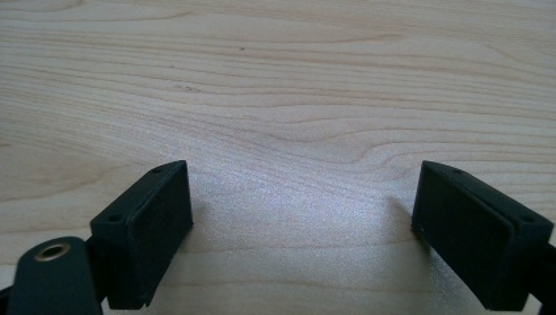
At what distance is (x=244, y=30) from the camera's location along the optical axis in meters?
0.153

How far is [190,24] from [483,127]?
0.154m

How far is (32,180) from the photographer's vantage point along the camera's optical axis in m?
0.111

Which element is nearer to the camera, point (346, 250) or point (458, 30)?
point (346, 250)

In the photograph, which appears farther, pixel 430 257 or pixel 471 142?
pixel 471 142

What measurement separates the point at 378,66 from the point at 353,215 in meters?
0.079

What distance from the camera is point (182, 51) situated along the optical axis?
14.5 cm

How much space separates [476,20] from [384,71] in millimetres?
71

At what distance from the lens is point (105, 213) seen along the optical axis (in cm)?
6.3

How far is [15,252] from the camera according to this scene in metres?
0.097

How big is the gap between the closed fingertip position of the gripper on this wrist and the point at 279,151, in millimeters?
13

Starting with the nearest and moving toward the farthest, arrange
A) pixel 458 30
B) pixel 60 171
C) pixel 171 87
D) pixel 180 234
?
pixel 180 234, pixel 60 171, pixel 171 87, pixel 458 30

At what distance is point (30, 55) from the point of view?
14.4 centimetres

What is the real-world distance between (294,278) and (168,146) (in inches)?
2.85

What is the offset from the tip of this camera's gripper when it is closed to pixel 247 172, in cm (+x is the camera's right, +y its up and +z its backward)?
(-2.1, 0.0, -0.1)

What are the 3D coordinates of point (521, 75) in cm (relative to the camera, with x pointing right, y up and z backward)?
(12.0, 4.0, -13.9)

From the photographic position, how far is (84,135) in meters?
0.121

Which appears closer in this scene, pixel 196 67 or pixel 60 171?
pixel 60 171

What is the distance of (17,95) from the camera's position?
132 millimetres

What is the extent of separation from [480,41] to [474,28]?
0.034 feet

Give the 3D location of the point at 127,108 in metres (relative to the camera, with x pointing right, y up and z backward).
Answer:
(-0.068, 0.022, -0.128)

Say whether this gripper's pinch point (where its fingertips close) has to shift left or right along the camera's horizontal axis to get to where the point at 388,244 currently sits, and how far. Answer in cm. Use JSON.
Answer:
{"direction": "right", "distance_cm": 3.1}

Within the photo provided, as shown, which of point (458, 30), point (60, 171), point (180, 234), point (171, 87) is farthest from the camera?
point (458, 30)

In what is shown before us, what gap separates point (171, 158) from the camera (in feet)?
0.383

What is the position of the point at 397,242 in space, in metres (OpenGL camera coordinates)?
(0.043, -0.030, -0.101)

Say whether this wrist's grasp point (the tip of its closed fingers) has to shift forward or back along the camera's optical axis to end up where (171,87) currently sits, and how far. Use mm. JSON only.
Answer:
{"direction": "forward", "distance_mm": 22}
